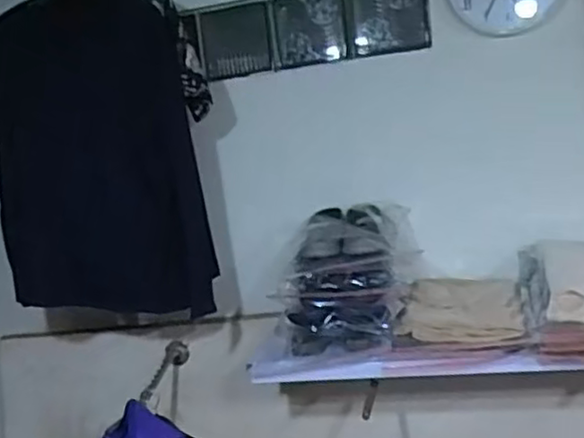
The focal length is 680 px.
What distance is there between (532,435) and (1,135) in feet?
4.578

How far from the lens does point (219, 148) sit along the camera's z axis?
5.596ft

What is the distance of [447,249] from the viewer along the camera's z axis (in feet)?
5.701

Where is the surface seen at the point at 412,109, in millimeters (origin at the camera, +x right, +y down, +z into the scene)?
(289, -262, 1675)

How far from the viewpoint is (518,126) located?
1623 mm

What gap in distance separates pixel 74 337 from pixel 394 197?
99.1 cm

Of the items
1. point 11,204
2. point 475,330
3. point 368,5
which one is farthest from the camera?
point 368,5

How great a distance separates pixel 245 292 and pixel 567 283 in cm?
77.8

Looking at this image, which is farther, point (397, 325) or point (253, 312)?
point (253, 312)

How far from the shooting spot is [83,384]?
1892 mm

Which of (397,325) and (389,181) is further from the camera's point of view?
(389,181)

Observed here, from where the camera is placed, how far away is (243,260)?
1.763 m

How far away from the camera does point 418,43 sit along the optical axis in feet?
5.365

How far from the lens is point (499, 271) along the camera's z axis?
164.1 centimetres

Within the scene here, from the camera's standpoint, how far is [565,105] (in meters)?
1.570

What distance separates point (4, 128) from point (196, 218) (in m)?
0.470

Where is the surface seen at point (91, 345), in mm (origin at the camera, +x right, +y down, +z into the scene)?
(-570, 359, 1913)

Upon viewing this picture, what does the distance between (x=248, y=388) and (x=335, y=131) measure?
0.681 m

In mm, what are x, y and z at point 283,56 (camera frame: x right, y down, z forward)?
(-21, -396, 1682)

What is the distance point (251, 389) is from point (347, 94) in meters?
0.770

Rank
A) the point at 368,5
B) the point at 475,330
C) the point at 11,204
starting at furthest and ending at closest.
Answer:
the point at 368,5 > the point at 11,204 > the point at 475,330

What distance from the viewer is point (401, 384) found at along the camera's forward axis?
1.623 m
